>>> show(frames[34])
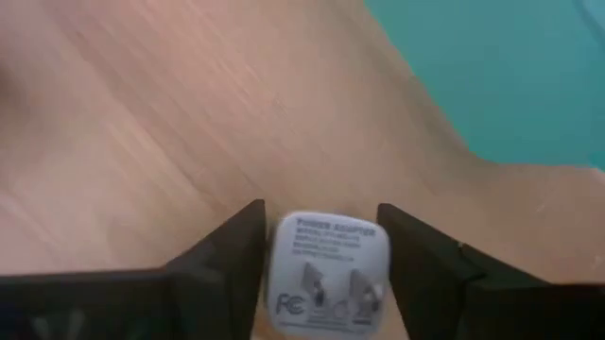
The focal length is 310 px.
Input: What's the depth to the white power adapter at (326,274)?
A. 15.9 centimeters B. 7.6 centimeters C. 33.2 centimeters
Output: B
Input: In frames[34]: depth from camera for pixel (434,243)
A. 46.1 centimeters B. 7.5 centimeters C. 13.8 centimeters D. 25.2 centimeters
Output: B
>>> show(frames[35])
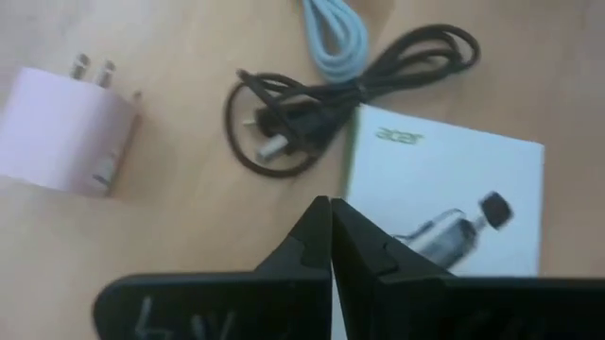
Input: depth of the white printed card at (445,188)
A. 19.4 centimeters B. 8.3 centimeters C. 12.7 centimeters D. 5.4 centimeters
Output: C
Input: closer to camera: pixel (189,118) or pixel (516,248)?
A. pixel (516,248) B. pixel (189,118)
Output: A
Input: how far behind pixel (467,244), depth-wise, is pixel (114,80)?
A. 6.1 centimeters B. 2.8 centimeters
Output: B
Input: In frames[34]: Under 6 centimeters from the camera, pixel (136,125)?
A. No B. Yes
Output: A
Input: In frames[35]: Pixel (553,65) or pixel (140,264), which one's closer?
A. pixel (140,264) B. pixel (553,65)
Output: A
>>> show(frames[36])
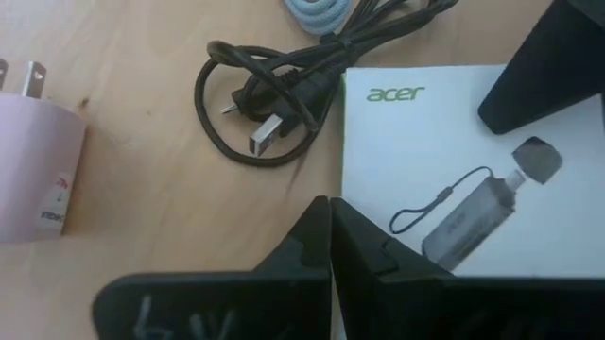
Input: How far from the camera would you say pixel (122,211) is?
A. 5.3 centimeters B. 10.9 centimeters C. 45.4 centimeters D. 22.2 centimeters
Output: B
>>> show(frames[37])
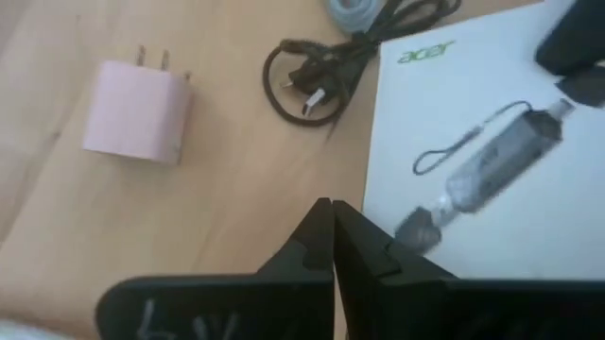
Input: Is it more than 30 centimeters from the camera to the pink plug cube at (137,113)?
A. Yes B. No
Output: B
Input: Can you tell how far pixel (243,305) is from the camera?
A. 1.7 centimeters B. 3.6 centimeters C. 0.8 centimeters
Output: B
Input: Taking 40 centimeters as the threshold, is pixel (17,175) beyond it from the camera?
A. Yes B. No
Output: B
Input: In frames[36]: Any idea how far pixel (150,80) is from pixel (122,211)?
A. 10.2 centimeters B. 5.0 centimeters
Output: B
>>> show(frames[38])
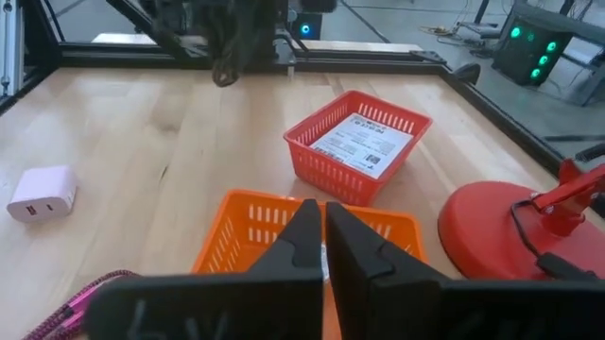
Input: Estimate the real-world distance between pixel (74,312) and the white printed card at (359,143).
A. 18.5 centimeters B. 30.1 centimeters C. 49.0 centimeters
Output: B
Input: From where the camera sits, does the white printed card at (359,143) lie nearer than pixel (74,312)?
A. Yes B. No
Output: B
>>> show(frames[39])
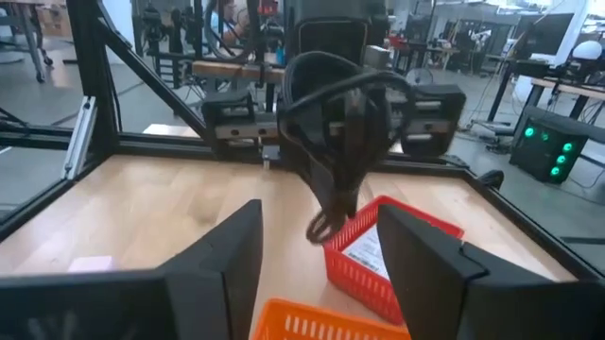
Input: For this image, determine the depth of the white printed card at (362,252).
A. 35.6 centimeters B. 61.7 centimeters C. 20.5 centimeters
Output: A
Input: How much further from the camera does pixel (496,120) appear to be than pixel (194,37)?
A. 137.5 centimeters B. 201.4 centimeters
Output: B
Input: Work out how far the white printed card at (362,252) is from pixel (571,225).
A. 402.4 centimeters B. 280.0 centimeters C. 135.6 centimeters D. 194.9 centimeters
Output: B
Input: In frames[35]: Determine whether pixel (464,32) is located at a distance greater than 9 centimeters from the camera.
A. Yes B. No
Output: A
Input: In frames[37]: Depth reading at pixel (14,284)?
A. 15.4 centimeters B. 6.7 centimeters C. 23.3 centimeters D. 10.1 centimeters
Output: A
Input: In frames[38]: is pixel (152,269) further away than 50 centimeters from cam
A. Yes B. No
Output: B
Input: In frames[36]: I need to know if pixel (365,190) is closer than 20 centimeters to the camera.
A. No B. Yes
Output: B
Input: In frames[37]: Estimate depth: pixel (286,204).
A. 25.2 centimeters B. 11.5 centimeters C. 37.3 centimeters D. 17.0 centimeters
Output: D
